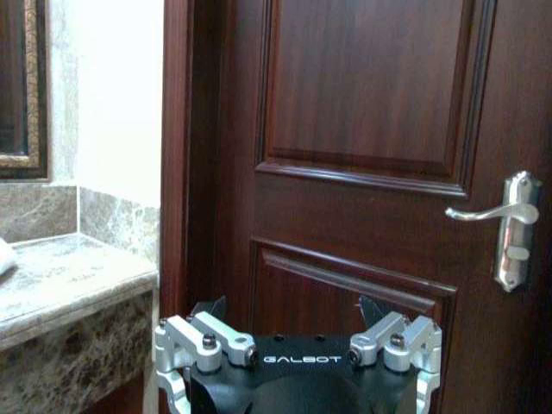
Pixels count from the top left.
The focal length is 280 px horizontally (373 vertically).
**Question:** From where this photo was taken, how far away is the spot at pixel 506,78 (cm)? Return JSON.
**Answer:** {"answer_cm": 44.8}

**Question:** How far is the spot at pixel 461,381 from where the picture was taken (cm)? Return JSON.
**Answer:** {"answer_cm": 49.9}

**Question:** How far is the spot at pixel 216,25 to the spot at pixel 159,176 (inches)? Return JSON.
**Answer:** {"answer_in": 12.1}

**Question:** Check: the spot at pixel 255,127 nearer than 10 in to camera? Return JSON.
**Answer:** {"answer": false}

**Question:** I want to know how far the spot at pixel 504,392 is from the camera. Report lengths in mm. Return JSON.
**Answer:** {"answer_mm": 468}

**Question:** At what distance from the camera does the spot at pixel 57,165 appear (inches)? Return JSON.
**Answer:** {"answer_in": 31.2}

